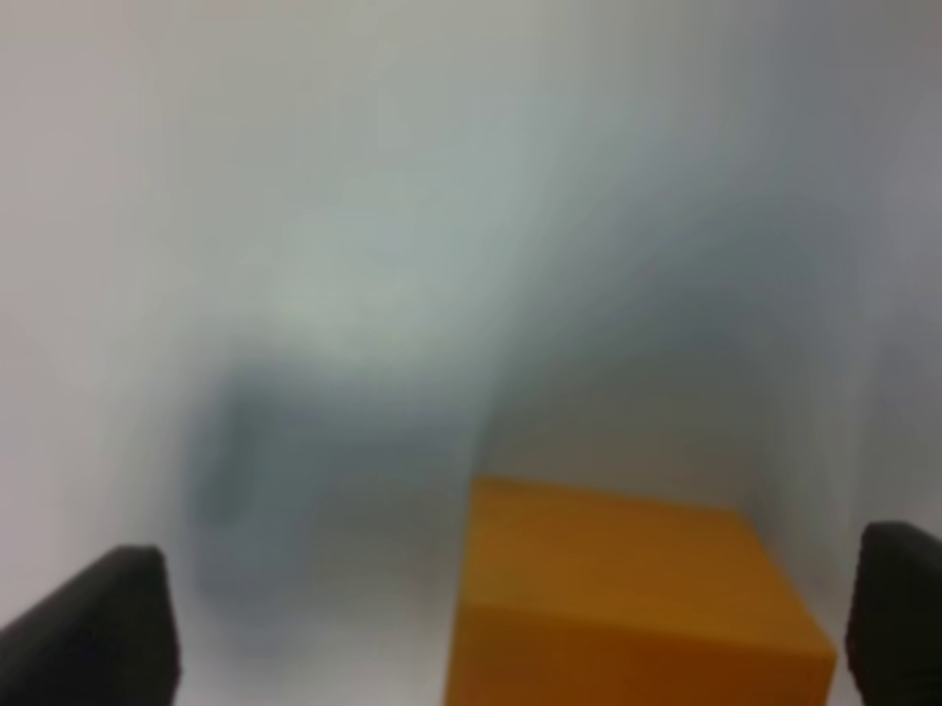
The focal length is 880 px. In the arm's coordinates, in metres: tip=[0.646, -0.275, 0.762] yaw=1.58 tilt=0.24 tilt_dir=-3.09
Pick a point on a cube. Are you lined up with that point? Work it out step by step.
Cube: pixel (632, 603)
Going straight down, the gripper lands at: (502, 586)
Error right in the picture ≈ 0.016 m
Error up in the picture ≈ 0.003 m
Picture right, in the arm's axes = (cos(yaw), sin(yaw)) = (cos(1.58), sin(1.58)) = (-0.009, 1.000)
Picture up, in the arm's axes = (-sin(yaw), cos(yaw)) = (-1.000, -0.009)
Move = error right * picture right + error up * picture up = 0.016 * (-0.009, 1.000) + 0.003 * (-1.000, -0.009) = (-0.003, 0.016) m
Target = tip + move = (0.646, -0.275) + (-0.003, 0.016) = (0.643, -0.259) m
Length of the move = sqrt((-0.003)^2 + 0.016^2) = 0.016 m
Lined up (within 0.02 m)? 0.016 < 0.02, so yes
